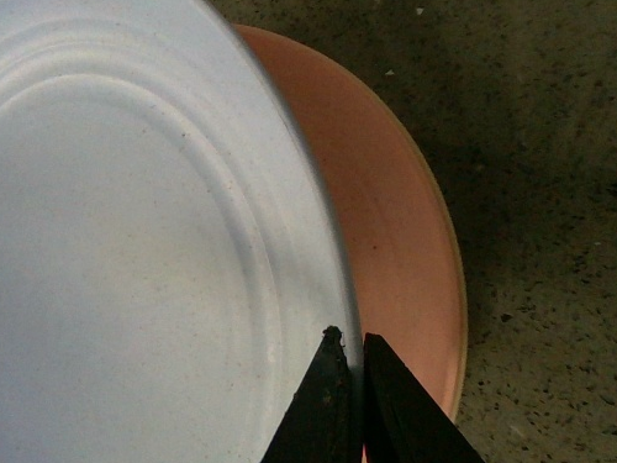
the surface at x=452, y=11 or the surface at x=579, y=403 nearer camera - the surface at x=579, y=403
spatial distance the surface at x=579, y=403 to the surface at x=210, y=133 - 14.0cm
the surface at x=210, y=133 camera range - 12.8cm
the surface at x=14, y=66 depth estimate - 15.7cm
